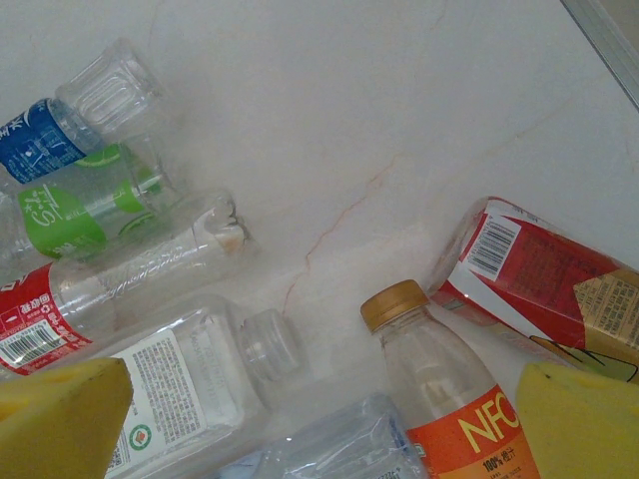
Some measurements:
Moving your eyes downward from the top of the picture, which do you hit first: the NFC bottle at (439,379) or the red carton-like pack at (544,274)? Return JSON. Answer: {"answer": "the red carton-like pack"}
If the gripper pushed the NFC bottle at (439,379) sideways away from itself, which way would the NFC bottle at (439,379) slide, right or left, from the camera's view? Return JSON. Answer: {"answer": "right"}
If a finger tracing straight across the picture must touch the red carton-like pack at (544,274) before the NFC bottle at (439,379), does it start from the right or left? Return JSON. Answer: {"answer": "right"}
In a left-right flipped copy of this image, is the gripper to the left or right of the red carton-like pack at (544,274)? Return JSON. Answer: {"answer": "right"}
